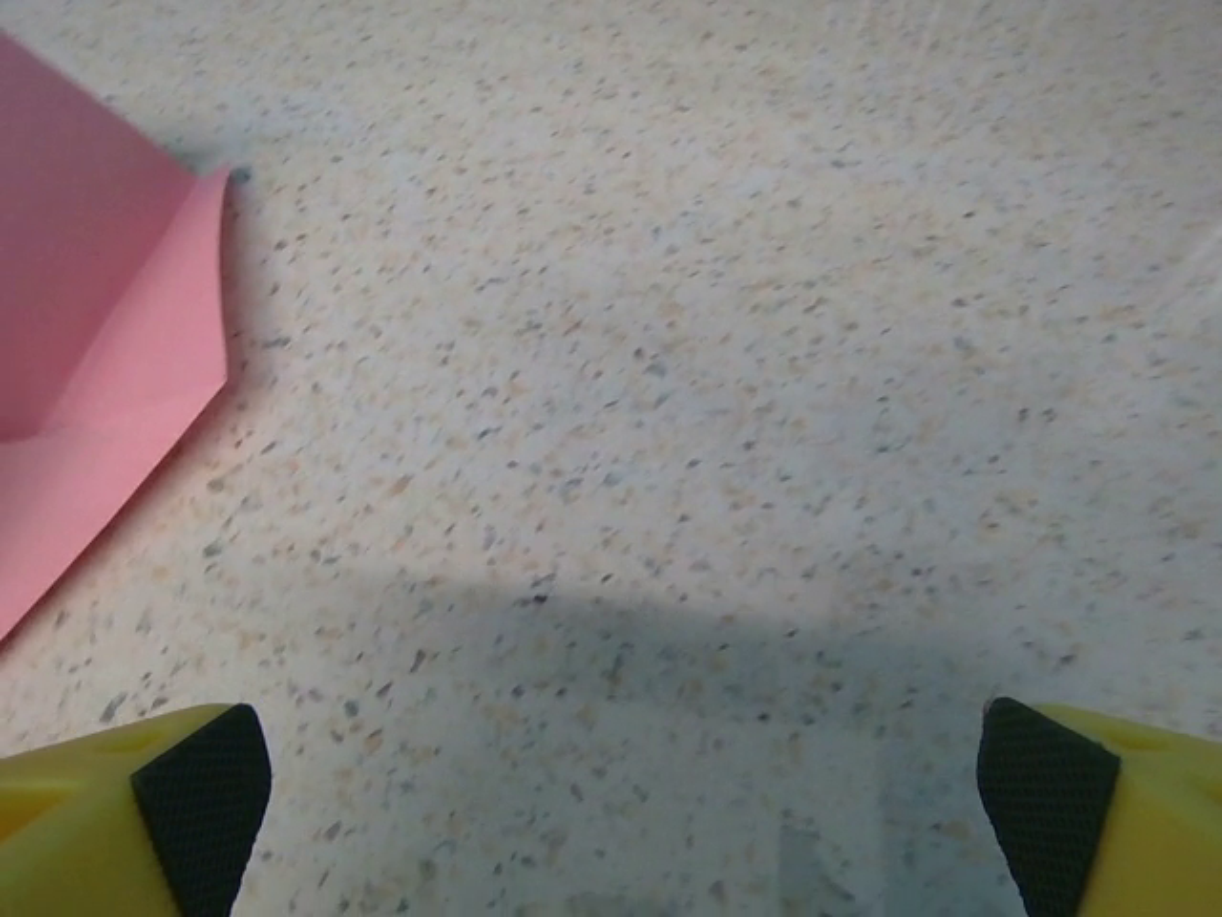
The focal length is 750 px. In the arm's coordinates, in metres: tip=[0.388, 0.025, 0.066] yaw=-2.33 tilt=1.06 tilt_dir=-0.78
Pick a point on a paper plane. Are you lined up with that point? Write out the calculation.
Paper plane: pixel (96, 365)
Where the gripper would land, going straight down: (615, 819)
Offset right in the picture ≈ -0.134 m
Offset up in the picture ≈ 0.106 m
Picture right, in the arm's axes = (cos(yaw), sin(yaw)) = (cos(-2.33), sin(-2.33)) = (-0.688, -0.725)
Picture up, in the arm's axes = (-sin(yaw), cos(yaw)) = (0.725, -0.688)
Move = offset right × picture right + offset up × picture up = -0.134 × (-0.688, -0.725) + 0.106 × (0.725, -0.688) = (0.169, 0.024) m
Target = tip + move = (0.388, 0.025) + (0.169, 0.024) = (0.557, 0.049) m
Length of the move = √(0.169² + 0.024²) = 0.171 m
Lined up (within 0.02 m)? 0.171 ≥ 0.02, so no
